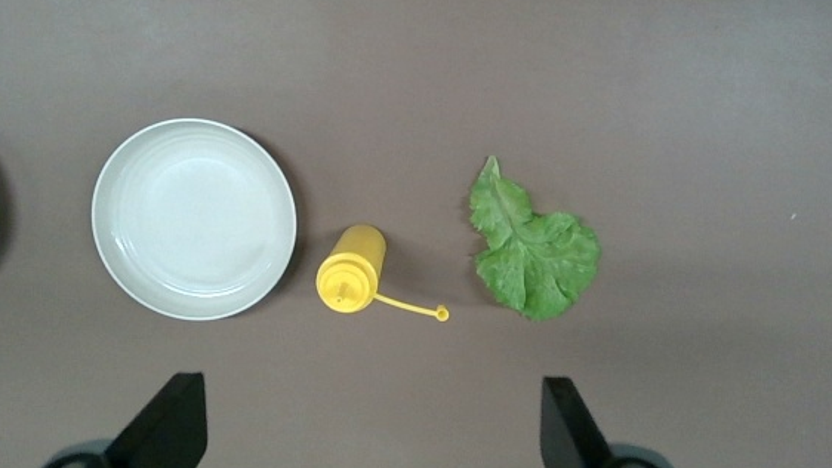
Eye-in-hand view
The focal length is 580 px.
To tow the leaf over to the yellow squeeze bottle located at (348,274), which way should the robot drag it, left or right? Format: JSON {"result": "left"}
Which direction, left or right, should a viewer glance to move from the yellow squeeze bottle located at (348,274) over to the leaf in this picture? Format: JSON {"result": "right"}
